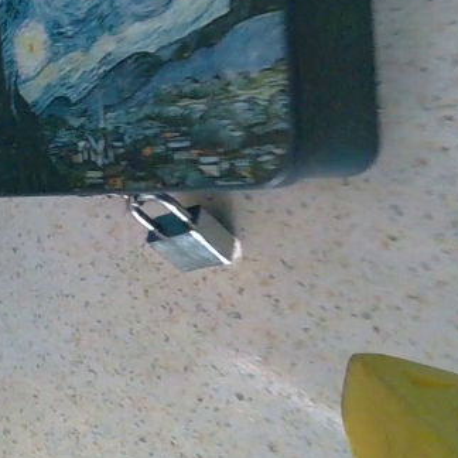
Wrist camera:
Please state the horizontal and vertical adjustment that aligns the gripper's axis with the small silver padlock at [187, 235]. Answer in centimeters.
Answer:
It's 1.3 cm to the right and 5.2 cm down in the gripper's frame.
